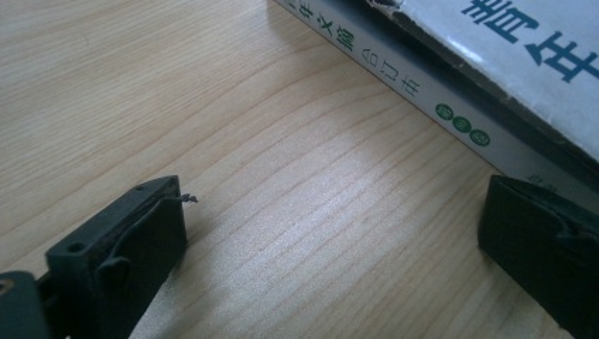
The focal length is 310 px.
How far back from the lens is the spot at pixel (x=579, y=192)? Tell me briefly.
The spot at pixel (x=579, y=192) appears at a camera distance of 3.3in.
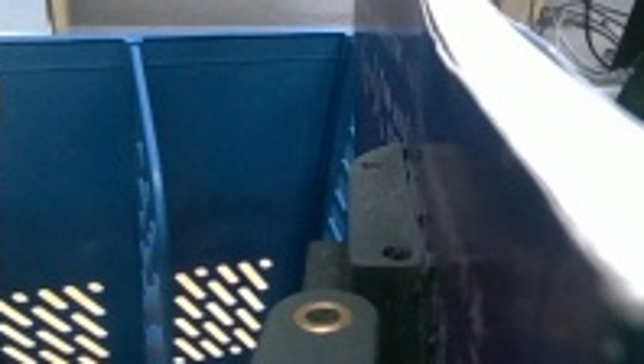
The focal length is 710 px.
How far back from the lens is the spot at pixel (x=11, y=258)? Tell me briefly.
The spot at pixel (x=11, y=258) appears at a camera distance of 12.1in.
